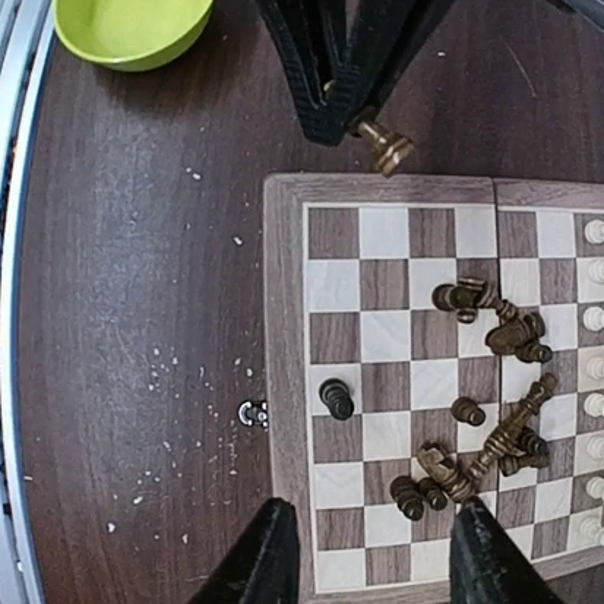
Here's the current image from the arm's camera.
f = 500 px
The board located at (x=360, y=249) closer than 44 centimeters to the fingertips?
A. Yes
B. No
A.

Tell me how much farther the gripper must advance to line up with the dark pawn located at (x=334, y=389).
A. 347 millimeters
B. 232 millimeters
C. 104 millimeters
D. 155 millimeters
D.

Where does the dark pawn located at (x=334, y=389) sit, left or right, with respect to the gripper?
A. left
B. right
A.

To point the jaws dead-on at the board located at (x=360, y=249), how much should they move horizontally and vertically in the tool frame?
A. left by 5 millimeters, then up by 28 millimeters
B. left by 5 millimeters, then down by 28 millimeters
B.

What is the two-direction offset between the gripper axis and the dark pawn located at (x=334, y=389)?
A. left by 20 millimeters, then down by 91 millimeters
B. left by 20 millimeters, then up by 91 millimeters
A.

